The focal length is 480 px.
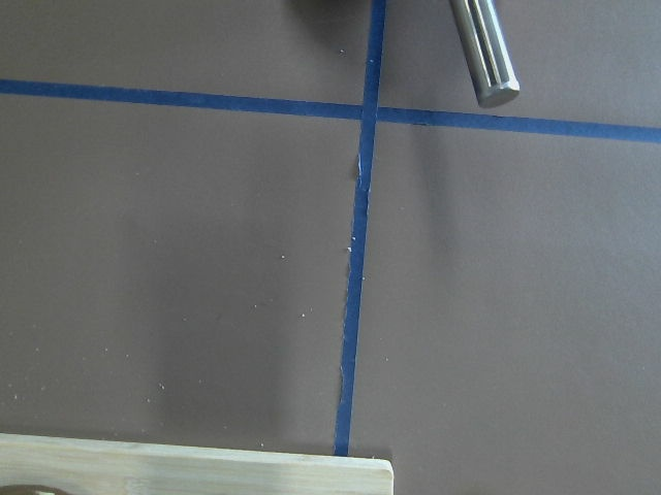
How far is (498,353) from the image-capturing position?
1.083 feet

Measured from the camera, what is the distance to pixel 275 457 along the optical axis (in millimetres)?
325

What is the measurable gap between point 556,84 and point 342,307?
213mm

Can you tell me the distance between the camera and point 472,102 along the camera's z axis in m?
0.329

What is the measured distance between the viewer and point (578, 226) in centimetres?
32.8

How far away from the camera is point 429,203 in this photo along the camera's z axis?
33.0 cm

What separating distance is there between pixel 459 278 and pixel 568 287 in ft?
0.247

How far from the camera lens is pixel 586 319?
1.078 feet

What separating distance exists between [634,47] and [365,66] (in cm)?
18.6

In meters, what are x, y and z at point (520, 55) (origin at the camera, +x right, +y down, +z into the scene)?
(0.130, -0.132, 0.328)

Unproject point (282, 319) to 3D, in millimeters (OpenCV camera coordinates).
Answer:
(-34, 51, 333)

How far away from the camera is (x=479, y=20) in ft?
0.725

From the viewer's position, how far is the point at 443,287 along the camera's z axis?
0.330m

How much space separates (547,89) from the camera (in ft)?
1.076

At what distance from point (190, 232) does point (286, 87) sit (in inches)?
4.78

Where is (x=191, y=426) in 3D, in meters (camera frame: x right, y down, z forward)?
(-0.098, 0.127, 0.334)

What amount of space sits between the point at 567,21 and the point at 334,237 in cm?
21.9

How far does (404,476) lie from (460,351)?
0.314 ft
